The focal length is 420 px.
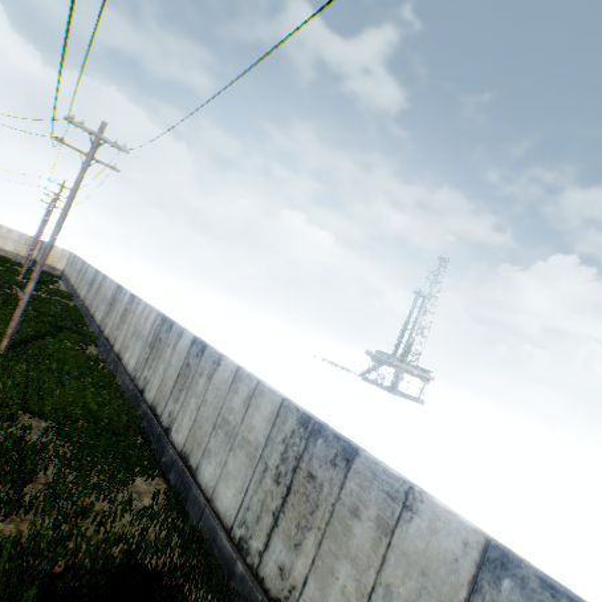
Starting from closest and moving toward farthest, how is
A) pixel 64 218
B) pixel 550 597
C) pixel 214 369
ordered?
pixel 550 597 < pixel 214 369 < pixel 64 218

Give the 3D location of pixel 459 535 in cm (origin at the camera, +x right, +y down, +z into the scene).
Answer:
(191, 281, 481)

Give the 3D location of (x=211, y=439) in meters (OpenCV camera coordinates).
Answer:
(-2.16, 3.47, 10.52)

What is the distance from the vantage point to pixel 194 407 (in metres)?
12.0

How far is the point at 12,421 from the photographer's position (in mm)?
11997

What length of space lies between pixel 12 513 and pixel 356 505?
6417mm

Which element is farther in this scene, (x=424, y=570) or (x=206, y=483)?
(x=206, y=483)

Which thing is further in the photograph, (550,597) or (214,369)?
(214,369)

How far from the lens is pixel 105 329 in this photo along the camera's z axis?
82.8ft

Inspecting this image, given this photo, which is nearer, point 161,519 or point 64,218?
point 161,519

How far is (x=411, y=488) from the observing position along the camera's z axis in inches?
219

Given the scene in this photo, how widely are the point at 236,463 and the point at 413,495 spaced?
481 centimetres

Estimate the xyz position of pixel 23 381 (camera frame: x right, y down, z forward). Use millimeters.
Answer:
(-9072, 2727, 14649)

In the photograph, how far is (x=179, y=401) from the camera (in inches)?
510

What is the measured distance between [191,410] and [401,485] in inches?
305

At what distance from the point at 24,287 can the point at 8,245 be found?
86.4 feet

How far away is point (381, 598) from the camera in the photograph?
5.31 m

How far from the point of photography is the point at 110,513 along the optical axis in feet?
28.8

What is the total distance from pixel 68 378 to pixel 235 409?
928cm

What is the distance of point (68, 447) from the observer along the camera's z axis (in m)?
11.3

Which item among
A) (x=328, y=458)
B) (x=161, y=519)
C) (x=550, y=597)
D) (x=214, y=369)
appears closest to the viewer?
(x=550, y=597)

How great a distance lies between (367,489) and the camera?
6.14m

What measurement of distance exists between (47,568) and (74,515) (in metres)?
2.06
